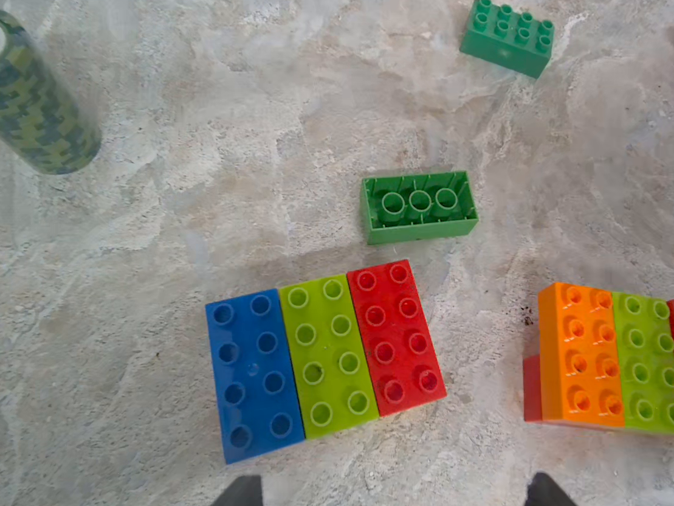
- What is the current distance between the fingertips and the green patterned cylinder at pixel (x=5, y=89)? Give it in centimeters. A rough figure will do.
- About 22 centimeters.
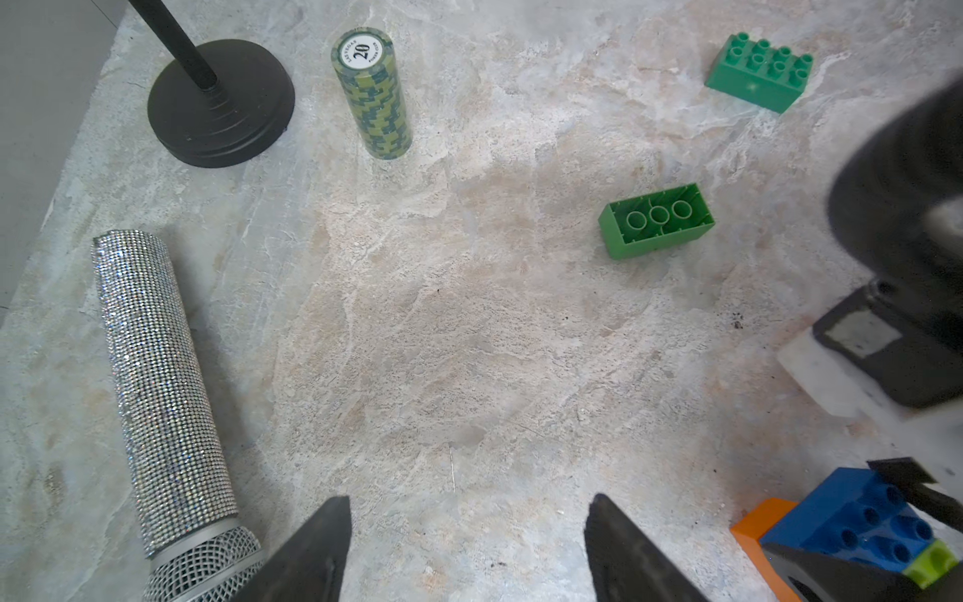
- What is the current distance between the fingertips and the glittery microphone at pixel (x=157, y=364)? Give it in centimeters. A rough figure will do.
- About 20 centimeters.
